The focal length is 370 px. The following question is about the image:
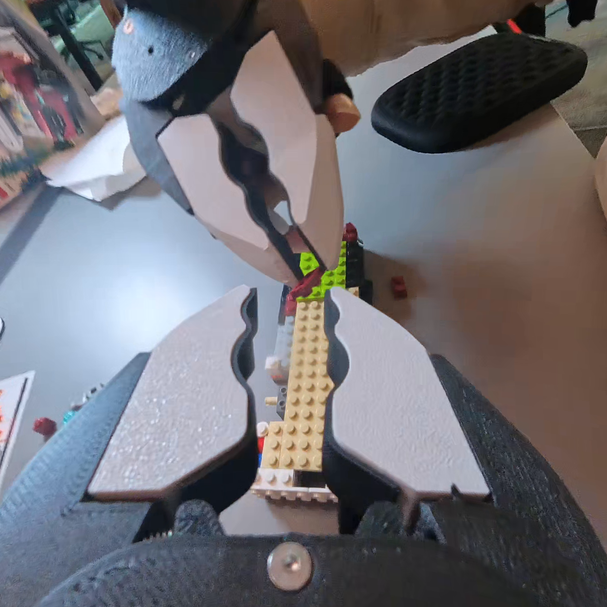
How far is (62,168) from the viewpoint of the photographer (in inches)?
19.97

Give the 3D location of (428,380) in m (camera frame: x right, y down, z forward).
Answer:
(0.029, 0.018, 0.087)

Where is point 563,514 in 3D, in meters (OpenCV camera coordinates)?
(0.043, 0.035, 0.060)

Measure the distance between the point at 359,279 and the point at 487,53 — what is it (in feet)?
1.005

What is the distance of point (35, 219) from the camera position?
1.517 feet

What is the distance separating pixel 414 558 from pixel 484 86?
40.0 cm

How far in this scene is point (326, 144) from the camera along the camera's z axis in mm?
139

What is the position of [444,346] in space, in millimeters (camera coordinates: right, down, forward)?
(83, 26, 219)

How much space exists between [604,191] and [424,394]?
0.784 ft

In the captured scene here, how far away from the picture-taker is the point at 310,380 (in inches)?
8.06

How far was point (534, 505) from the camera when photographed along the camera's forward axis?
0.202ft

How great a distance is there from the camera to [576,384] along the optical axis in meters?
0.188

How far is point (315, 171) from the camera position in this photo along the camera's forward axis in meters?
0.137

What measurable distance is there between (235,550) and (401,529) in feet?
0.086

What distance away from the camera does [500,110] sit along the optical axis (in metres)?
0.321

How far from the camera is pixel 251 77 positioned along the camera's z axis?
0.484ft
